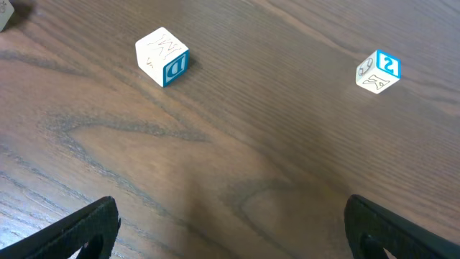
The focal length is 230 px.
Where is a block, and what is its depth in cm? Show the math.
Position in the image: (162, 52)
Edge pixels: (143, 37), (181, 75)
Size in the image = sqrt((181 - 143)^2 + (75 - 37)^2) = 54 px
True size ≈ 4.2 cm
Depth = focal length * true size / size in the image = 230 * 4.2 / 54 = 17.9 cm
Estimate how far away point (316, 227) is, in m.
0.185
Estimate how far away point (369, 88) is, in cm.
26.3
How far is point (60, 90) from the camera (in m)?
0.180
